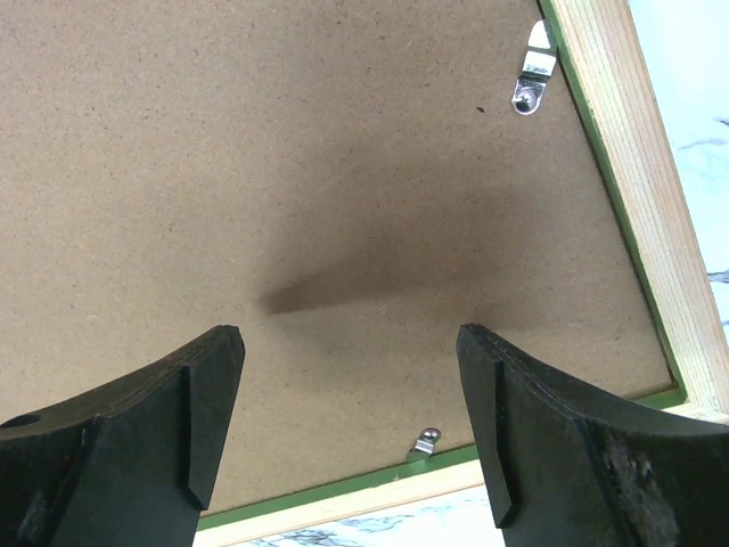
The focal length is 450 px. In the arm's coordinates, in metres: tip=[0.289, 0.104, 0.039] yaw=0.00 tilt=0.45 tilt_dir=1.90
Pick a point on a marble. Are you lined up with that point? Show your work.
Marble: at (681, 37)
Where the gripper would land: (361, 299)
Gap right in the image ≈ 0.089 m
Gap up in the image ≈ 0.088 m
Image right, in the arm's axes = (cos(yaw), sin(yaw)) = (cos(0.00), sin(0.00)) = (1.000, 0.000)
Image up, in the arm's axes = (-sin(yaw), cos(yaw)) = (0.000, 1.000)
Move = gap right * image right + gap up * image up = 0.089 * (1.000, 0.000) + 0.088 * (0.000, 1.000) = (0.089, 0.088) m
Target = tip + move = (0.289, 0.104) + (0.089, 0.088) = (0.378, 0.192) m
Distance to move = sqrt(0.089^2 + 0.088^2) = 0.125 m
Lined up (within 0.02 m)? 0.125 >= 0.02, so no
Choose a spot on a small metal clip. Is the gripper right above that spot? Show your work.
Small metal clip: at (540, 59)
Where the gripper would land: (361, 299)
Gap right in the image ≈ 0.053 m
Gap up in the image ≈ 0.083 m
Image right, in the arm's axes = (cos(yaw), sin(yaw)) = (cos(0.00), sin(0.00)) = (1.000, 0.000)
Image up, in the arm's axes = (-sin(yaw), cos(yaw)) = (0.000, 1.000)
Move = gap right * image right + gap up * image up = 0.053 * (1.000, 0.000) + 0.083 * (0.000, 1.000) = (0.053, 0.083) m
Target = tip + move = (0.289, 0.104) + (0.053, 0.083) = (0.342, 0.187) m
Distance to move = sqrt(0.053^2 + 0.083^2) = 0.098 m
Lined up (within 0.02 m)? 0.098 >= 0.02, so no
